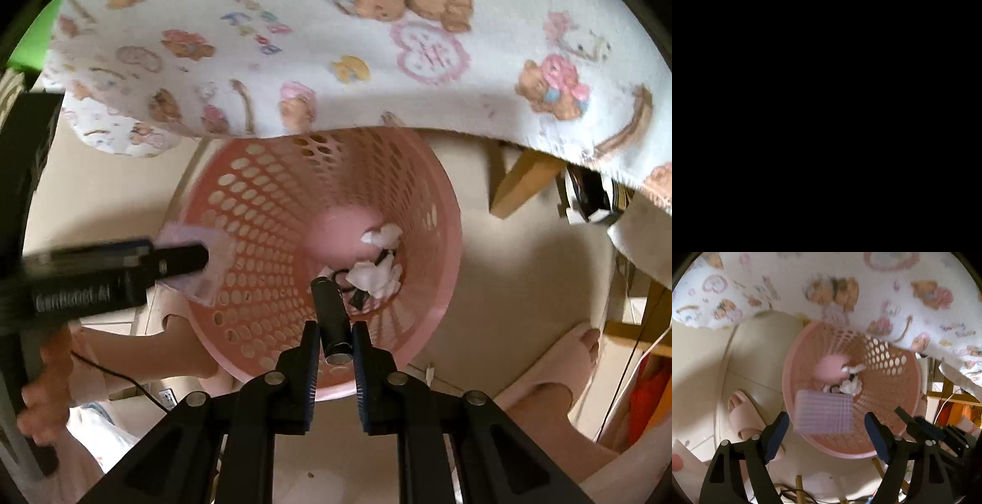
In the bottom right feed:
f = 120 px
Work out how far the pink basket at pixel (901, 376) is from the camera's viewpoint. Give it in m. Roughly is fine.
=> 0.22
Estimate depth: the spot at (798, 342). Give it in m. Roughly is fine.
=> 0.15
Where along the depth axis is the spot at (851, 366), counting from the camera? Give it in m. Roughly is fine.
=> 0.36
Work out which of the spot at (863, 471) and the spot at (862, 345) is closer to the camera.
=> spot at (862, 345)
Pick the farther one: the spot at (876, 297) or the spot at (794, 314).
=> spot at (794, 314)
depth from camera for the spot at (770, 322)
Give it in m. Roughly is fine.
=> 0.33
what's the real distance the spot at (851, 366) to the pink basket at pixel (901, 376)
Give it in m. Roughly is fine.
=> 0.17
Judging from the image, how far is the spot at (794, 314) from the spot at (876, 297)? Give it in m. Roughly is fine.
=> 0.07
